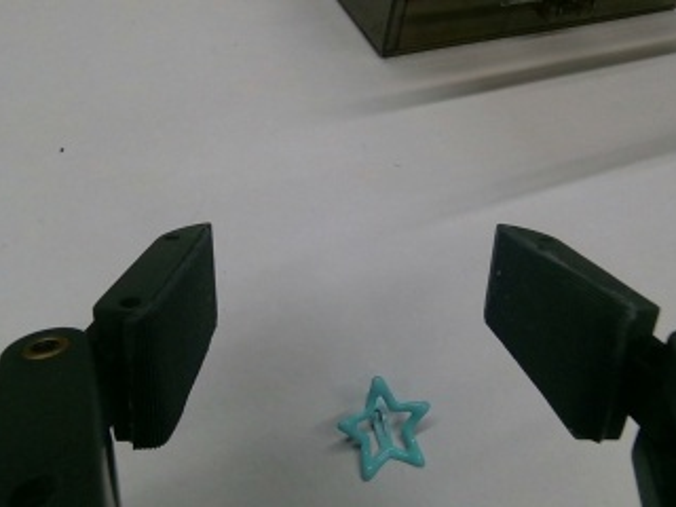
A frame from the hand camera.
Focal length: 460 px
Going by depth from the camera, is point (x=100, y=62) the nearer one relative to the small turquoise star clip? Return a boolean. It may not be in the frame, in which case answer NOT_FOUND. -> False
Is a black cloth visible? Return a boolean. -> False
